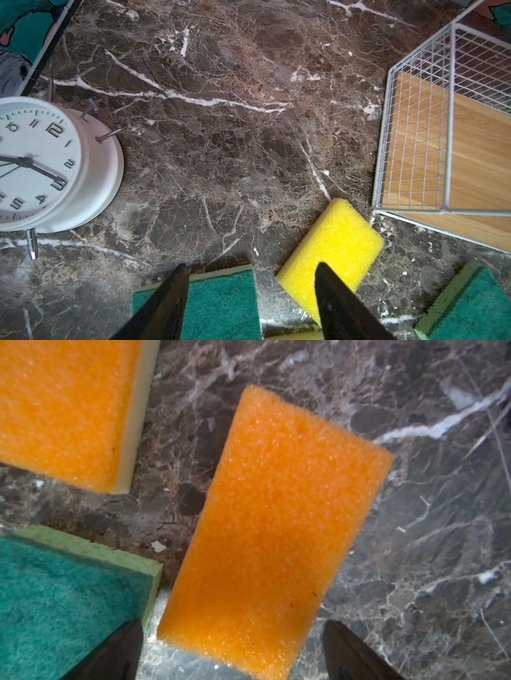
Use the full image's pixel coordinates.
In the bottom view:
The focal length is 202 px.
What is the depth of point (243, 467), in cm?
8.2
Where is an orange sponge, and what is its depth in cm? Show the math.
Position in the image: (276, 533)
Opposite edges: (202, 511), (340, 564)
Size in pixels = sqrt((340 - 202)**2 + (564 - 511)**2) = 148 px
Physical size ~ 6.4 cm
Depth = focal length * physical size / size in pixels = 202 * 6.4 / 148 = 8.7 cm
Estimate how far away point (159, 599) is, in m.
0.115
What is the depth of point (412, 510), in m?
0.109
